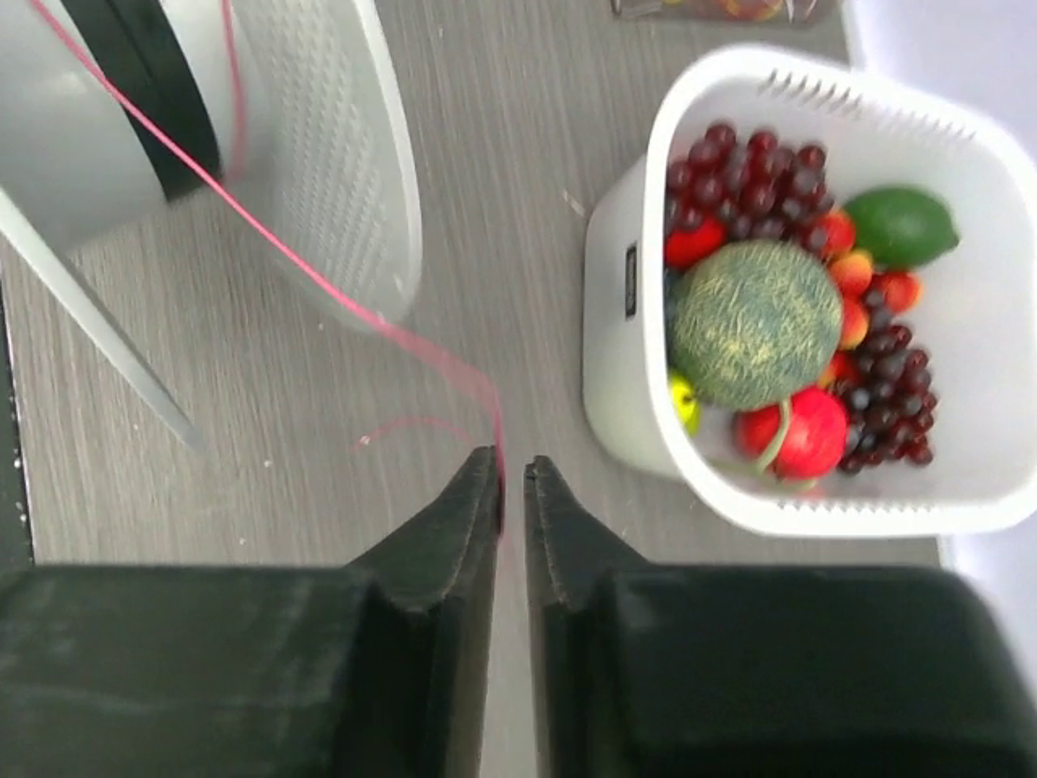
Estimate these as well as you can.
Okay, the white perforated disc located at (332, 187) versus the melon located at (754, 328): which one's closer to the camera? The white perforated disc is closest.
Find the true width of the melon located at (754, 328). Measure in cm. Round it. Maybe 11 cm.
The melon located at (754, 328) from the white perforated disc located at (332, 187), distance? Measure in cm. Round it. Best guess: 31 cm.
